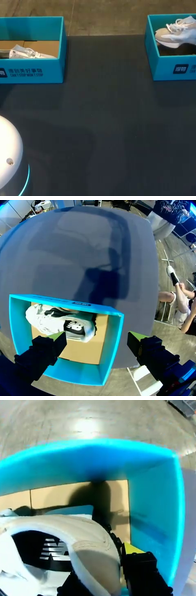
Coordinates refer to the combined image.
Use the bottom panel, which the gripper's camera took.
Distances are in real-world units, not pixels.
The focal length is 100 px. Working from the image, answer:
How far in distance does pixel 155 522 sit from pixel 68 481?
155 mm

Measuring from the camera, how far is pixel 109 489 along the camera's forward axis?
0.206 meters

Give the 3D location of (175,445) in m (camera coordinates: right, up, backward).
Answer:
(1.127, 0.846, -1.118)

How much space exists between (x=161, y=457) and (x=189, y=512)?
0.286 meters

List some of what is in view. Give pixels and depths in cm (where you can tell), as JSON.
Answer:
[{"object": "open teal cardboard shoebox", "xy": [154, 499], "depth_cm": 12.0}, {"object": "white-and-grey mesh sneaker", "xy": [61, 542]}]

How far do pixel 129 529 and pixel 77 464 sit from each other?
6.78 inches

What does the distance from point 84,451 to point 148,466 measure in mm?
80

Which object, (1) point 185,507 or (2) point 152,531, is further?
(1) point 185,507

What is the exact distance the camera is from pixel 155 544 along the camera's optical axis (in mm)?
118

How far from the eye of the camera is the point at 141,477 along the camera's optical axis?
5.88 inches

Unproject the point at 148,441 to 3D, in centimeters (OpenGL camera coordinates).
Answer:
(60.4, 73.6, -107.0)

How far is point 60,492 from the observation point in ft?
0.647

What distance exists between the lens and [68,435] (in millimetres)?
968

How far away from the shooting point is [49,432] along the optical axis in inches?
35.18

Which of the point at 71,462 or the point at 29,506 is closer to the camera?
the point at 71,462

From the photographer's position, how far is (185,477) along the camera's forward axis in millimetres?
236

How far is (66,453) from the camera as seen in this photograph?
0.077 metres

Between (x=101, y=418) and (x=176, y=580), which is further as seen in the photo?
(x=101, y=418)
